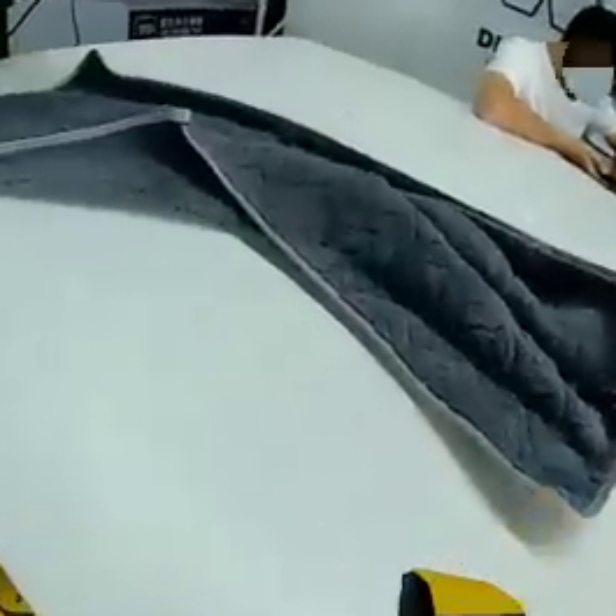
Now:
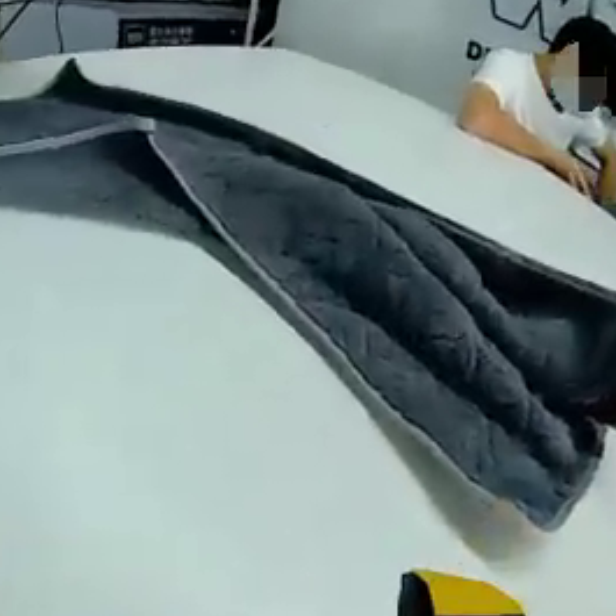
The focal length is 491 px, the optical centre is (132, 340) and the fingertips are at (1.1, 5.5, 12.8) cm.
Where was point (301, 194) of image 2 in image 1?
[337, 185]
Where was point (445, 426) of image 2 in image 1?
[488, 416]
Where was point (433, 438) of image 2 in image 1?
[478, 427]
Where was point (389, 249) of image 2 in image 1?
[426, 240]
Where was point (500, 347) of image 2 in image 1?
[536, 338]
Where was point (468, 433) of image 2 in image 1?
[509, 422]
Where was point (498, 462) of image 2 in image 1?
[537, 450]
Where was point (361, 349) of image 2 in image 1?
[404, 340]
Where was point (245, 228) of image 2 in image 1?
[284, 220]
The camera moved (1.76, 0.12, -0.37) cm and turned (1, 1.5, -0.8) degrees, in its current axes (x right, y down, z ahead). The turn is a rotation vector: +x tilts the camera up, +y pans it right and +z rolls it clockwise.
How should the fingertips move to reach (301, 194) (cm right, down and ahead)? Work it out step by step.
Match in image 1: (337, 185)
Lens distortion: too large to triangulate
Depth by eye ≈ 31.0 cm
Right of the camera ≈ 11.5 cm
Down from the camera ≈ -10.0 cm
From the fingertips = (right, down, depth) − fingertips = (11.5, -10.0, 31.0) − (1.1, 5.5, 12.8) = (10.4, -15.5, 18.2) cm
Between the fingers? no
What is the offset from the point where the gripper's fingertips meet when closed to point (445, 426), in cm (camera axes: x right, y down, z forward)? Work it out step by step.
Match in image 1: (488, 416)
Lens distortion: too large to triangulate
Depth by eye ≈ 20.8 cm
Right of the camera ≈ 15.7 cm
Down from the camera ≈ 4.3 cm
From the fingertips = (right, down, depth) − fingertips = (15.7, 4.3, 20.8) − (1.1, 5.5, 12.8) = (14.6, -1.2, 8.0) cm
Between the fingers? no
